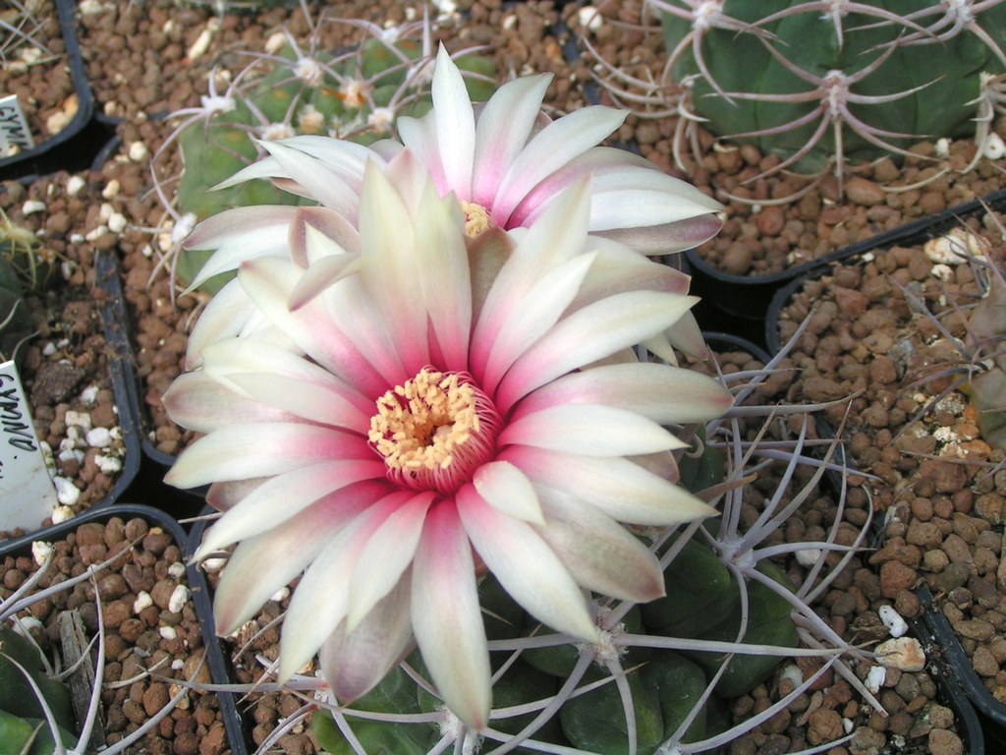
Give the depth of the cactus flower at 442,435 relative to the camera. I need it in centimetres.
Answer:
Estimated at 17.6 centimetres.
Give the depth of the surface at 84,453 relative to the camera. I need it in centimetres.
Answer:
Estimated at 26.8 centimetres.
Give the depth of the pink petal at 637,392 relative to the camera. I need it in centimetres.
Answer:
Estimated at 16.4 centimetres.
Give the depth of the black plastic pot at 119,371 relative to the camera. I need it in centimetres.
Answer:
Estimated at 27.6 centimetres.
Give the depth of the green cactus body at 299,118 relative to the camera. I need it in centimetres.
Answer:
Estimated at 26.6 centimetres.
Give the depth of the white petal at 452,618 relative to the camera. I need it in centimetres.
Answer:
Estimated at 15.8 centimetres.
